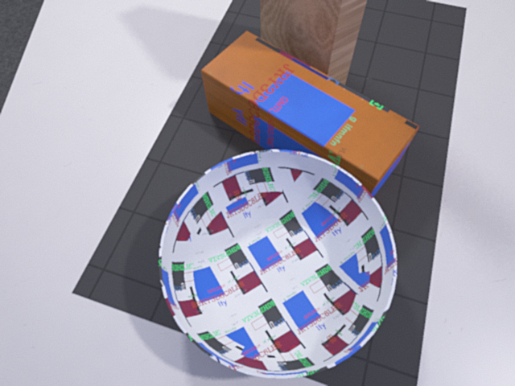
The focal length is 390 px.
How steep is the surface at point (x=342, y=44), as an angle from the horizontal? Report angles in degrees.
90
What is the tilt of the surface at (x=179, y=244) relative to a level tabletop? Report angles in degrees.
63
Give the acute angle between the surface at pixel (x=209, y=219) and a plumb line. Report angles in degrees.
41
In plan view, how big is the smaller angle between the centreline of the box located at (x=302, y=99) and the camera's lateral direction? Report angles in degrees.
39
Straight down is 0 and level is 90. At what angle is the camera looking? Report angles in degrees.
27
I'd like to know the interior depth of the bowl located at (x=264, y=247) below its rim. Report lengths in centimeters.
5
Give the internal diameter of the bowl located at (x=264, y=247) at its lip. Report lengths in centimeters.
16
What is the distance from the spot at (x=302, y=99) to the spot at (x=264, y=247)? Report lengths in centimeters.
13
